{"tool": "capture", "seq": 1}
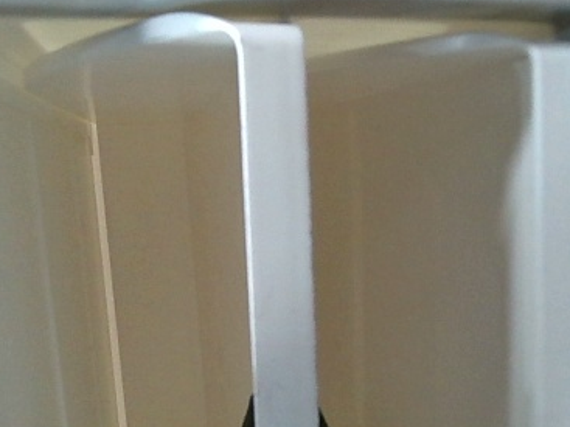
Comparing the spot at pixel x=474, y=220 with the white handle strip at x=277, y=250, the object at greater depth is the spot at pixel x=474, y=220.
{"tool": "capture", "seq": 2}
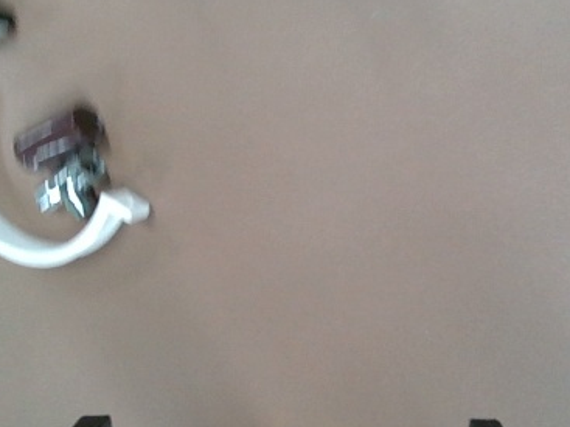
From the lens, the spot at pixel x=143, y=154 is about 17.2 inches away.
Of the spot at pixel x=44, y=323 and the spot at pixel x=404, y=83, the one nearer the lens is the spot at pixel x=404, y=83.
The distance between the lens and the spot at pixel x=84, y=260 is 18.9 inches.
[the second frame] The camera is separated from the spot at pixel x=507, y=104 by 13.4 inches.
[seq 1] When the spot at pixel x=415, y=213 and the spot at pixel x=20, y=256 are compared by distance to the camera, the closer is the spot at pixel x=20, y=256.
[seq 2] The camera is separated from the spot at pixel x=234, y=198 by 16.5 inches.
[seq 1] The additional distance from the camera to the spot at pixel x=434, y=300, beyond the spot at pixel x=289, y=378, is 4.1 inches.
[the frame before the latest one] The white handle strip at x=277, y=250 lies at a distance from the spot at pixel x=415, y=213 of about 4.9 inches.
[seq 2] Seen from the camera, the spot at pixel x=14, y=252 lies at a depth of 18.9 inches.
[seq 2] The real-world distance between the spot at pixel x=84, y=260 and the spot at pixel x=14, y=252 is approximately 2.1 inches.
